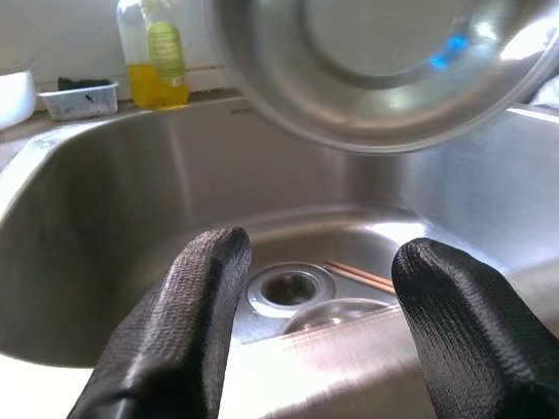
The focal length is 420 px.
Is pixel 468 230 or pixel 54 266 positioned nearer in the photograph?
pixel 54 266

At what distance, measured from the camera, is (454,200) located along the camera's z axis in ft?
1.609

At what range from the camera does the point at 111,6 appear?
1.647 ft

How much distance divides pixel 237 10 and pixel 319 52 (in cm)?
4.5

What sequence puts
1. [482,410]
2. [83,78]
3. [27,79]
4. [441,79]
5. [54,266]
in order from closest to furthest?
[482,410], [441,79], [54,266], [27,79], [83,78]

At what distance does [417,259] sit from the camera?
0.092 m

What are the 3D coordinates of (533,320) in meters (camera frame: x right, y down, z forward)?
(0.039, 0.017, 0.063)

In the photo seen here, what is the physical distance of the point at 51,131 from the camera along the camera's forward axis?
429 millimetres

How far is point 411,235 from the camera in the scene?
1.778 ft

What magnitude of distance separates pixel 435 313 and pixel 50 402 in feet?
0.354

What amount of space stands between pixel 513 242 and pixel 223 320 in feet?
1.383

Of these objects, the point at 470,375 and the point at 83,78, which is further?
the point at 83,78

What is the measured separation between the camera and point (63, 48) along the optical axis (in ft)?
1.662

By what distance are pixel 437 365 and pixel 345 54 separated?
173 mm

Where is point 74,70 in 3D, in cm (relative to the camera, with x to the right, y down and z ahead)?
(-25.0, -17.0, 51.8)

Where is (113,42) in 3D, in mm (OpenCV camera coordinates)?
(-202, -204, 517)

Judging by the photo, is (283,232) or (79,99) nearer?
(79,99)

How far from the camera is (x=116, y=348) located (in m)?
0.061

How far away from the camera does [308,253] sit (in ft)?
1.823

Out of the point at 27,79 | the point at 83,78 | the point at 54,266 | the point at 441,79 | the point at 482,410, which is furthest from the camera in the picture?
the point at 83,78

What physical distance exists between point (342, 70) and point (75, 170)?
28.8 centimetres

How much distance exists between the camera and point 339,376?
11.8cm

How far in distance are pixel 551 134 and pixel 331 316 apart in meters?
0.267
